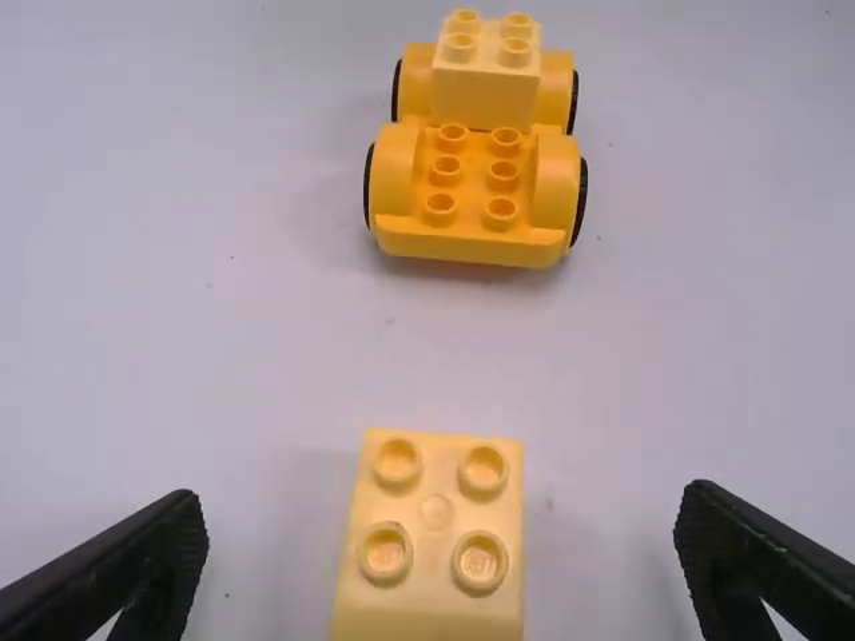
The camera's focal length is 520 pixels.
> How far do you have to raise or lower the gripper, in its own frame, to point straight at the pale yellow brick at (484, 84)? A rough figure will do.
Up: 7 centimetres
> How far forward, along the gripper's axis, is the pale yellow brick at (484, 84) from the tips of the jaws? A rough figure will do.
10 centimetres
> gripper to the pale yellow brick at (484, 84): go left or go right?
Right
